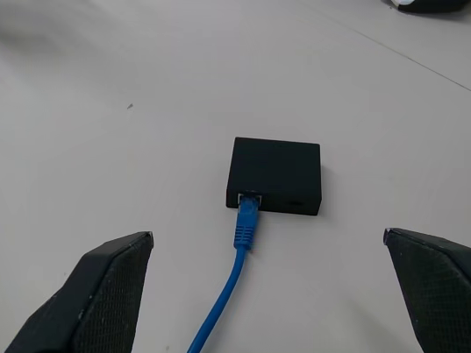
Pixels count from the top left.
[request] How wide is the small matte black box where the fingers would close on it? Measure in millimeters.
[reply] approximately 53 mm
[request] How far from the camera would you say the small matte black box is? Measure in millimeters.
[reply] approximately 203 mm
